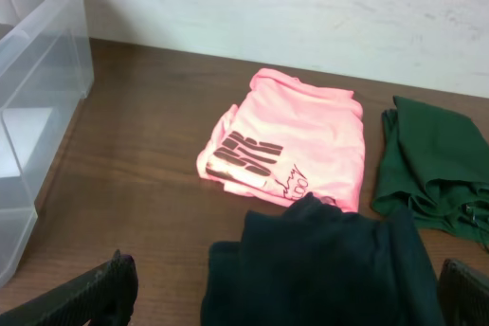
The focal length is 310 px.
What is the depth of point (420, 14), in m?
0.536
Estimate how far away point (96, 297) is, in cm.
7.6
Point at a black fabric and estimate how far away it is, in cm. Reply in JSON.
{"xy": [323, 278], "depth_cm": 24.2}
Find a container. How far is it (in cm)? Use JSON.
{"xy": [39, 67], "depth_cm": 26.7}
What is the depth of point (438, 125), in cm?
43.3
